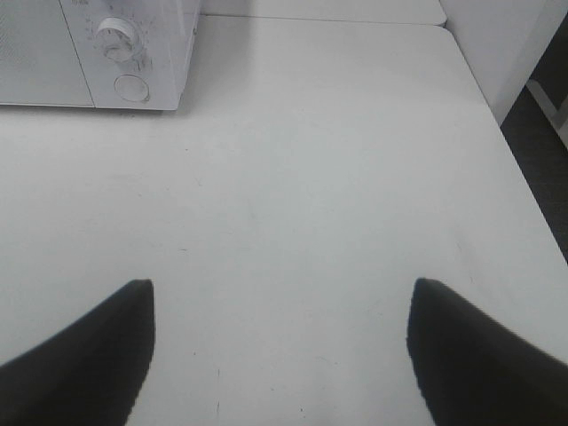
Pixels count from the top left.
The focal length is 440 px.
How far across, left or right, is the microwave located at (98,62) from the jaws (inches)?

7 in left, roughly.

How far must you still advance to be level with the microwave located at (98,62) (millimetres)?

Roughly 379 mm.

